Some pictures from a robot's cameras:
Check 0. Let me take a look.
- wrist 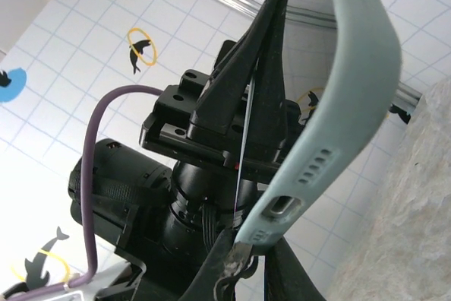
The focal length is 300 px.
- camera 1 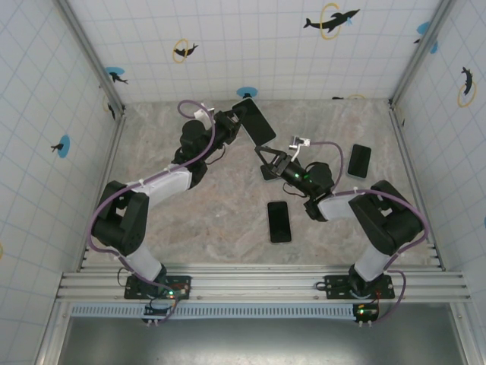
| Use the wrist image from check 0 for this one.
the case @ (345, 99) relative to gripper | 1.4 cm to the right / 5.8 cm up / 2.5 cm back |
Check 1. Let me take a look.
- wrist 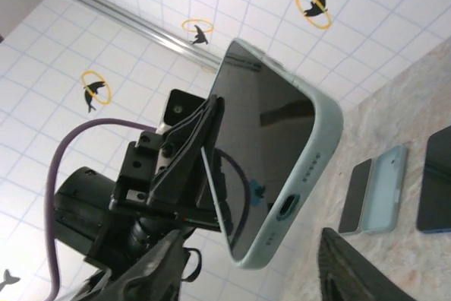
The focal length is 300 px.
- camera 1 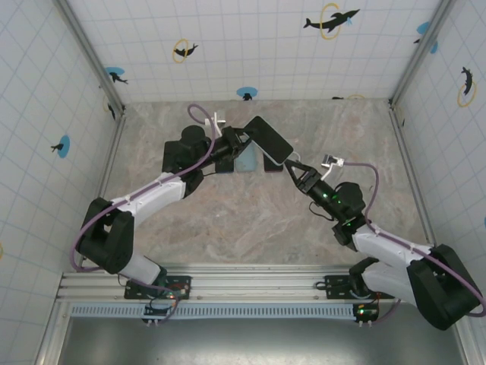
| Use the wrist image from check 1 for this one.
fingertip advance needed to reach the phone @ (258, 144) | 4.0 cm |
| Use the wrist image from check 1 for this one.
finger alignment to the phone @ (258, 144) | 0.3 cm to the right / 1.6 cm up |
